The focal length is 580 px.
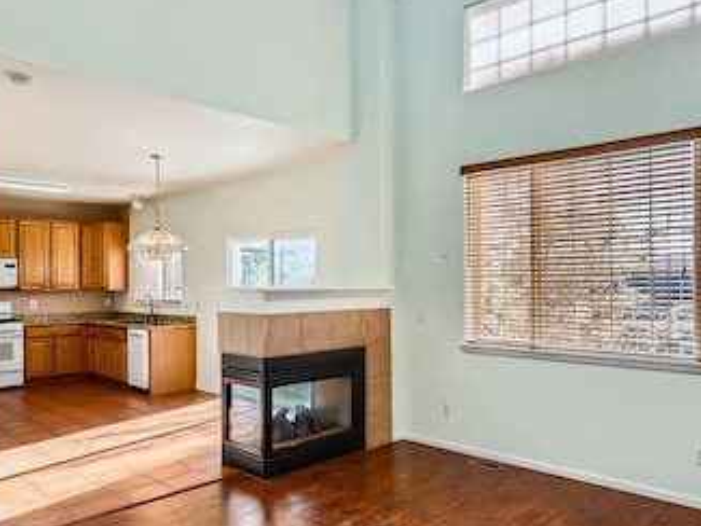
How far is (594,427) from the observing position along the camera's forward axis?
375 centimetres

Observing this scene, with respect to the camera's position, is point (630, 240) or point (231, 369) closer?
point (630, 240)

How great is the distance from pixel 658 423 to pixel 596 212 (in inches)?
57.3

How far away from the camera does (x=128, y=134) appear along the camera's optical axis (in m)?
5.01

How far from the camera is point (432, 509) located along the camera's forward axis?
351cm

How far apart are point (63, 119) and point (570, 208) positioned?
3.76 meters

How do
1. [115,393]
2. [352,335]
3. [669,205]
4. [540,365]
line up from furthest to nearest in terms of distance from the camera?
[115,393] → [352,335] → [540,365] → [669,205]

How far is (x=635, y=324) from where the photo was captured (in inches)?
141

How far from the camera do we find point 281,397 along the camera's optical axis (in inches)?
175

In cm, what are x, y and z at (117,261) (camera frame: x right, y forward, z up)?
(-340, 923, 0)

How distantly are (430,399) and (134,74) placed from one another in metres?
3.27

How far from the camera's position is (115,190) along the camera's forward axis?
799 centimetres

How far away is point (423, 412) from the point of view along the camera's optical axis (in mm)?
4947

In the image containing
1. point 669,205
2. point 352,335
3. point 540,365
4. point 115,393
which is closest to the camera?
point 669,205

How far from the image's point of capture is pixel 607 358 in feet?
12.1

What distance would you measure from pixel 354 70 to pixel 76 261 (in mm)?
5738

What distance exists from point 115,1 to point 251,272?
3754 millimetres

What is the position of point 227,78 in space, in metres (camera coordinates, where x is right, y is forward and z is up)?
(-0.84, 4.33, 1.31)

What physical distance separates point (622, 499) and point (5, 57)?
4426 mm

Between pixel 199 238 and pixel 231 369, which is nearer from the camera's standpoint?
pixel 231 369

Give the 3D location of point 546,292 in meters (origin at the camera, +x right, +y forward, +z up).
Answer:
(1.47, 4.09, -0.22)

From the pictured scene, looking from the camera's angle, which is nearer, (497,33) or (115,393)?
(497,33)

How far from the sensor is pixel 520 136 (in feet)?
13.9
